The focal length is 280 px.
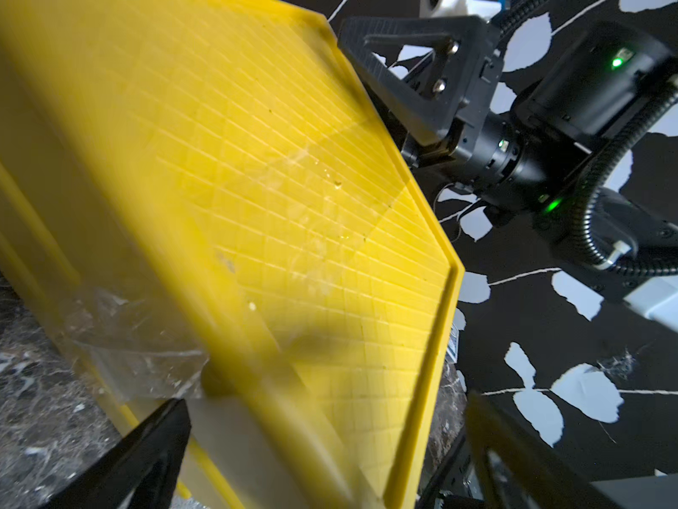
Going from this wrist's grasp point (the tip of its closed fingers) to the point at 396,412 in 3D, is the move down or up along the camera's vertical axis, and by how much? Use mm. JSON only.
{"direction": "down", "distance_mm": 20}

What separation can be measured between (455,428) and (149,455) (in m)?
0.623

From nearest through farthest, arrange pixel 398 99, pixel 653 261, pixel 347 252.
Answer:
1. pixel 347 252
2. pixel 398 99
3. pixel 653 261

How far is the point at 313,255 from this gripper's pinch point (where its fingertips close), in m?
0.054

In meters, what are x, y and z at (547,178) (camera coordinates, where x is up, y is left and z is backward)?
(0.055, -0.158, -0.225)

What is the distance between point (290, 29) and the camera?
163mm

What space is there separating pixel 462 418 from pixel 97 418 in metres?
0.616

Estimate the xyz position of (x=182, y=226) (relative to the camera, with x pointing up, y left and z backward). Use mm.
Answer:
(7, 43, -75)

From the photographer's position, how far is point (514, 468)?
0.076m

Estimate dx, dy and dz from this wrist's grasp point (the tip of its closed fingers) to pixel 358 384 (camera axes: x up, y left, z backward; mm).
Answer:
(-3, -14, -26)

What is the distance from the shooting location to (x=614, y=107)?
186mm

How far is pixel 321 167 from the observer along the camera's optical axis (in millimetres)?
142

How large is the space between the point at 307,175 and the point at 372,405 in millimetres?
99

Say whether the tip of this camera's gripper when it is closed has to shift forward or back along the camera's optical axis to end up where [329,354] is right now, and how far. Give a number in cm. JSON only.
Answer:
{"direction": "forward", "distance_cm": 1.8}

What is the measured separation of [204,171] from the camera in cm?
9.1

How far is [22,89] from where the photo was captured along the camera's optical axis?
2.59 inches

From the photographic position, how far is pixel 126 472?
66 millimetres

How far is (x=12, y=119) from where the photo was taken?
0.073m

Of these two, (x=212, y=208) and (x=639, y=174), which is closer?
(x=212, y=208)

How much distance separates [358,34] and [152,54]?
10.2 cm

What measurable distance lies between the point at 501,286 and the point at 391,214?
0.591 metres

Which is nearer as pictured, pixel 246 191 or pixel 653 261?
pixel 246 191

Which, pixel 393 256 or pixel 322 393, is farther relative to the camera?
pixel 393 256

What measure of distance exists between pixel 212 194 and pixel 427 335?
0.135 metres

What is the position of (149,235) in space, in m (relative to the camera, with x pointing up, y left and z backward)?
(0.005, 0.049, -0.071)

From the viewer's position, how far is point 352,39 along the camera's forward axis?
14.5cm

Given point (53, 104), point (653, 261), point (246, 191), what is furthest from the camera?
point (653, 261)
